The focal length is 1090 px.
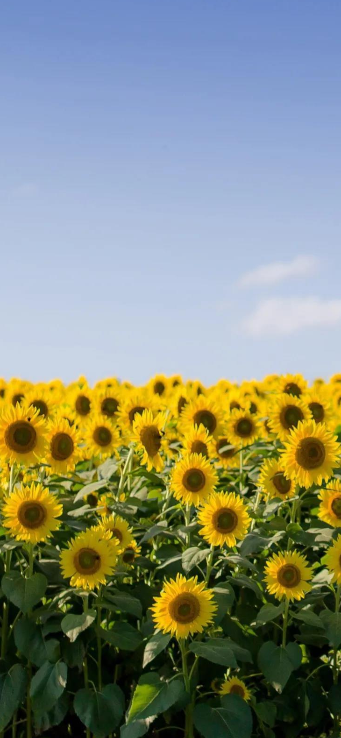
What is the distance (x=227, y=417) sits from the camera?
471 centimetres

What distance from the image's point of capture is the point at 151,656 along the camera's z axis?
3149 millimetres

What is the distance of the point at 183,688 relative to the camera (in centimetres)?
311

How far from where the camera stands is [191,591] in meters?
3.14

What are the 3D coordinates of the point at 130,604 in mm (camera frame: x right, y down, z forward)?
(-123, 726, 3329)

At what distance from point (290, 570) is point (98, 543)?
2.01ft

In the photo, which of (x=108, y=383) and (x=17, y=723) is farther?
(x=108, y=383)

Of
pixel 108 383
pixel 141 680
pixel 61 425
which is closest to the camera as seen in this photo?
pixel 141 680

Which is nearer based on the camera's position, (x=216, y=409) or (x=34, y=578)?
(x=34, y=578)

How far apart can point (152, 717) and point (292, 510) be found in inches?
39.8

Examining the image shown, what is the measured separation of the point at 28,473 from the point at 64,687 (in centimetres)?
101

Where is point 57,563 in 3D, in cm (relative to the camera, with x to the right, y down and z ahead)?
(-37, 64, 356)

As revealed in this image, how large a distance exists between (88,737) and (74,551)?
0.60 m

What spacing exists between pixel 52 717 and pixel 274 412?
1545mm

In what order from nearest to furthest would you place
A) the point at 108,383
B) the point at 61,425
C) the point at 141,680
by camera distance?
the point at 141,680, the point at 61,425, the point at 108,383

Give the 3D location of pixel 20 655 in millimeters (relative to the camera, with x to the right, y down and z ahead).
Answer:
(-492, 939, 3542)

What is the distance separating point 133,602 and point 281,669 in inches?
19.5

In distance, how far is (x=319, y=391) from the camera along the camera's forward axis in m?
7.61

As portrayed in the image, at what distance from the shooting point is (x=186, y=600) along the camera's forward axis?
123 inches

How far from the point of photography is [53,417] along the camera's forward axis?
4799mm

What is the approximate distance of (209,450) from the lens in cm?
424

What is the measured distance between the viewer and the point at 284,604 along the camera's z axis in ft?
11.2

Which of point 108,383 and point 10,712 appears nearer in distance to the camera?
point 10,712
